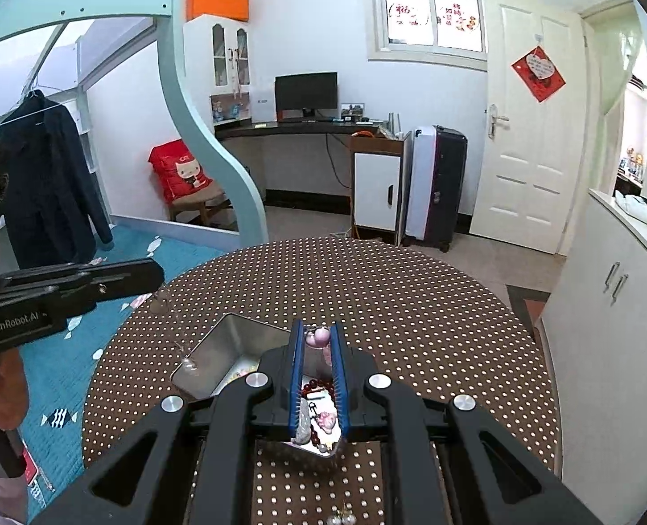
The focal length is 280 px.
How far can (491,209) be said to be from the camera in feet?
5.88

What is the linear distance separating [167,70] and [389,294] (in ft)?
3.14

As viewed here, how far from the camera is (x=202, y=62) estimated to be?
1.44 m

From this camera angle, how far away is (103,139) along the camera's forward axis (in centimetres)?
110.9

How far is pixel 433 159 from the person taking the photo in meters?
1.46

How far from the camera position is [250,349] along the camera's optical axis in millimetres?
278

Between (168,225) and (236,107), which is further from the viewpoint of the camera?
(236,107)

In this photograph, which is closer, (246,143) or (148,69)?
(148,69)

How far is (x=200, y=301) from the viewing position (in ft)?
1.22

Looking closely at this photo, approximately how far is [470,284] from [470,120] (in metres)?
1.81

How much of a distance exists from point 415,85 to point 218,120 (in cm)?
151.2

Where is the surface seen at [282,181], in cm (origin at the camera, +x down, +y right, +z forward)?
(-75.8, -37.4, 246.5)

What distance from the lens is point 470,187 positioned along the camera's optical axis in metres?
1.85

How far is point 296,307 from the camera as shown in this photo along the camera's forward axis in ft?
1.18

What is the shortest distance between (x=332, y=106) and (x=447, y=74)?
0.92 m

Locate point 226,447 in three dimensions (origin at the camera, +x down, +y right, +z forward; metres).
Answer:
(0.044, -0.022, 0.051)

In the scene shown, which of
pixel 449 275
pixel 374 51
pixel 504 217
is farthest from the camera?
pixel 504 217
